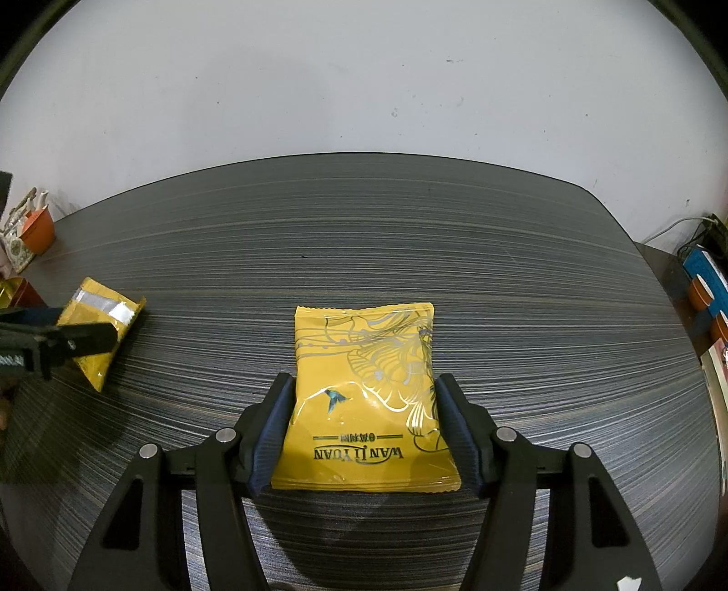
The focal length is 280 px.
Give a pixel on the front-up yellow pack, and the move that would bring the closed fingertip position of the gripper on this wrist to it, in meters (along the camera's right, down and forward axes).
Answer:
(366, 400), offset (0.001, -0.003, -0.030)

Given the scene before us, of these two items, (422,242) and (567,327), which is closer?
(567,327)

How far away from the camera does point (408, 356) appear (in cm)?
11.0

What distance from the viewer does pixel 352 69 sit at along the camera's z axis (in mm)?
228

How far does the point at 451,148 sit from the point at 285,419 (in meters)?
0.356

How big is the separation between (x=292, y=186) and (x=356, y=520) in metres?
0.271

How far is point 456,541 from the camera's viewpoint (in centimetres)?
8.2

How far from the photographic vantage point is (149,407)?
11.6 cm

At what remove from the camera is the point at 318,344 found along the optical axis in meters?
0.113

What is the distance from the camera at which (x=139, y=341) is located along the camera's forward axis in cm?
14.1

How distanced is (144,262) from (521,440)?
280 millimetres

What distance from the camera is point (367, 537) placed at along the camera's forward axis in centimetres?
8.6

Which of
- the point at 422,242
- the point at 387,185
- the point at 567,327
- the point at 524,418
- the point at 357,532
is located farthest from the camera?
the point at 387,185

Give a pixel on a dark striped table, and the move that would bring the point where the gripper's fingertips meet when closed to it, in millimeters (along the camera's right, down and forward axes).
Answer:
[456,254], offset (65, -74, 58)

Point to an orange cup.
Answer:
(39, 232)

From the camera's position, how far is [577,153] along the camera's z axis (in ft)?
0.893

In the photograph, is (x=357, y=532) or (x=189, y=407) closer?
(x=357, y=532)

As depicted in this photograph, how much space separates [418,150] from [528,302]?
25.3 centimetres

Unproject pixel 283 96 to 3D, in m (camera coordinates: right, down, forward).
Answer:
(-0.092, -0.250, 0.251)

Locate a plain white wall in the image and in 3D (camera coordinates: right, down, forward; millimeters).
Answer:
(365, 91), at (4, -249, 250)

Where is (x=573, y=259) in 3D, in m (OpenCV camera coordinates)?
(0.183, -0.043, 0.191)
